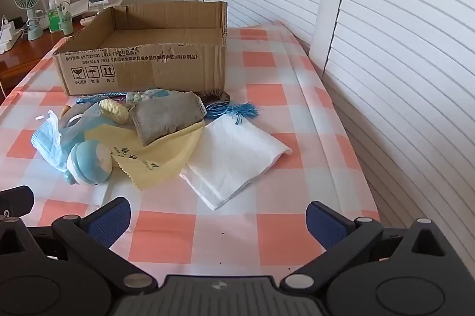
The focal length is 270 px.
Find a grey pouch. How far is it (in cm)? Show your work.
Location: (166, 116)
Endpoints: (135, 127), (200, 99)
Apparent size = sqrt((200 - 135)^2 + (127 - 99)^2) = 71 px
Actual size ≈ 9.0 cm
Distance from the camera = focal length * actual size / apparent size = 270 * 9.0 / 71 = 34.2 cm
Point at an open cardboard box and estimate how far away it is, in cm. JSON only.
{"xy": [144, 62], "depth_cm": 34.3}
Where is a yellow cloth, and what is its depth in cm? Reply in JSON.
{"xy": [159, 158], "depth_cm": 28.9}
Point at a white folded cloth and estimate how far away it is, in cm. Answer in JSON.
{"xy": [236, 158], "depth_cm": 28.4}
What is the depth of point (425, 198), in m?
0.33
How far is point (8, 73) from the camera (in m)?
0.58
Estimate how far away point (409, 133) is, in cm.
33.8
